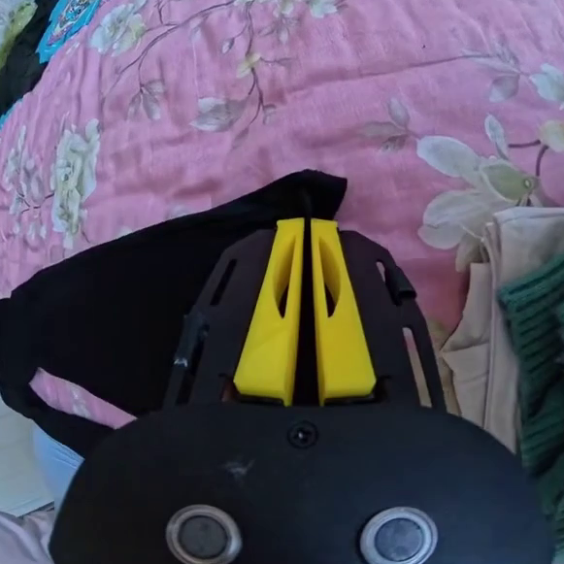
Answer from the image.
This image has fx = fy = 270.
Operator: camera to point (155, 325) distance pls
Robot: 22.9 centimetres
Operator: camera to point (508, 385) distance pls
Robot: 12.0 centimetres
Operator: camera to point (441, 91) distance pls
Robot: 13.2 centimetres
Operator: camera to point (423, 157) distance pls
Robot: 14.3 centimetres
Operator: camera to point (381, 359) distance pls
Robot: 6.8 centimetres
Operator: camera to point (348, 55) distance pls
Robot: 14.8 centimetres
